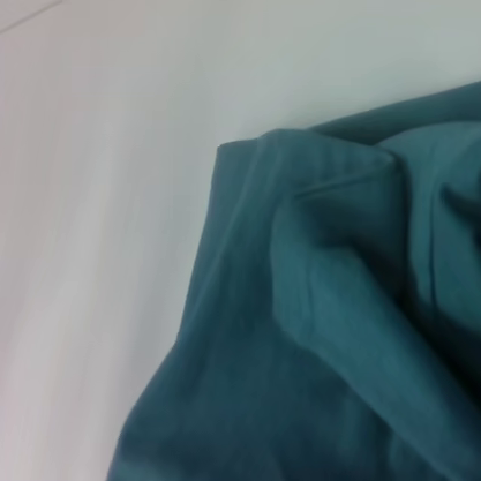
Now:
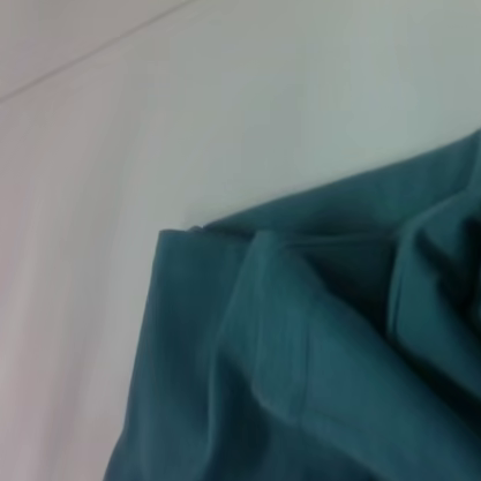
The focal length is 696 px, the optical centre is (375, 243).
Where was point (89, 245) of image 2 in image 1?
[173, 146]
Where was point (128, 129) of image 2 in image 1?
[215, 23]
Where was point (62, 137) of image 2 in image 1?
[141, 32]
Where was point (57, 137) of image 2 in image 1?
[134, 32]
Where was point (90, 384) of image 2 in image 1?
[179, 290]
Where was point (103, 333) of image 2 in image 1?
[191, 239]
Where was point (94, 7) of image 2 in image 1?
out of view
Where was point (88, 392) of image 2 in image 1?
[176, 298]
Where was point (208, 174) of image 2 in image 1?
[308, 72]
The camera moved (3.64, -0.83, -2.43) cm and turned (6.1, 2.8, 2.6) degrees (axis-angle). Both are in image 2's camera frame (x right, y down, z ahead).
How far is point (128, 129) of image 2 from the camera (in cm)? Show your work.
Same point in image 1: (215, 23)
Lens distortion: small
Corrected for the turn = (215, 23) rotated by (-6.1, -2.8, -2.6) degrees = (175, 108)
Shift in x = 175 - 128 = 47 px
Pixels from centre = 175 - 375 = -200 px
Depth = (focal length * move right - pixels from centre * move ahead) / shift = (696 * 3.64 - (-200) * (-2.43)) / 47 = (2533.44 - 486) / 47 = 2047.44 / 47 = 43.6 cm
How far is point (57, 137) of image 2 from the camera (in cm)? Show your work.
Same point in image 1: (134, 32)
Lens distortion: small
Corrected for the turn = (134, 32) rotated by (-6.1, -2.8, -2.6) degrees = (94, 119)
Shift in x = 94 - 57 = 37 px
Pixels from centre = 94 - 375 = -281 px
Depth = (focal length * move right - pixels from centre * move ahead) / shift = (696 * 3.64 - (-281) * (-2.43)) / 37 = (2533.44 - 682.83) / 37 = 1850.61 / 37 = 50.0 cm
